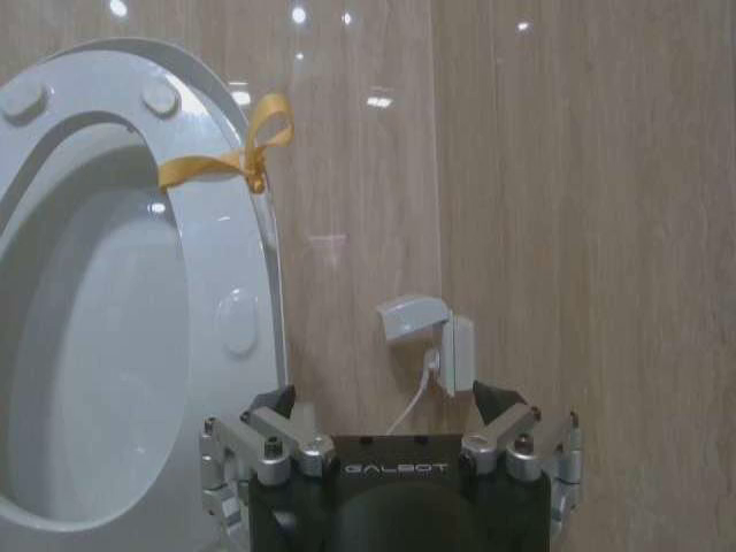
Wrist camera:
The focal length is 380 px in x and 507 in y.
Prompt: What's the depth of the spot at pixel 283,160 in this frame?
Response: 717 mm

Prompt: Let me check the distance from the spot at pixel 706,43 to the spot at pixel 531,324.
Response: 261 mm

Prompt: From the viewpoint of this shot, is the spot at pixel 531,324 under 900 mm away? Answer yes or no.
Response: yes

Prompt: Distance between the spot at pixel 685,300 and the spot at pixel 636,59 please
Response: 146 mm

